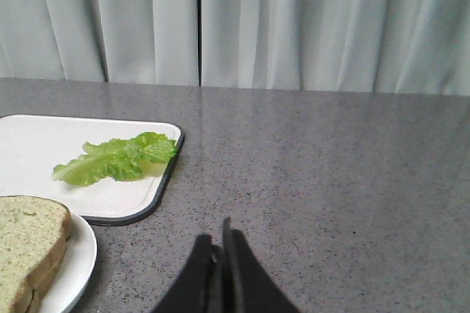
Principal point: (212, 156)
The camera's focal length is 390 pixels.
**Taking the camera as the origin, where is the lettuce? Express it as x, y, z in cm along x right, y down, z forward.**
-11.8, 0.4, 50.2

**What would the camera-frame (x right, y down, z forward) coordinates of the bread be, in cm, if you shifted the origin to the gripper's fingertips?**
-18.3, 4.1, 24.2

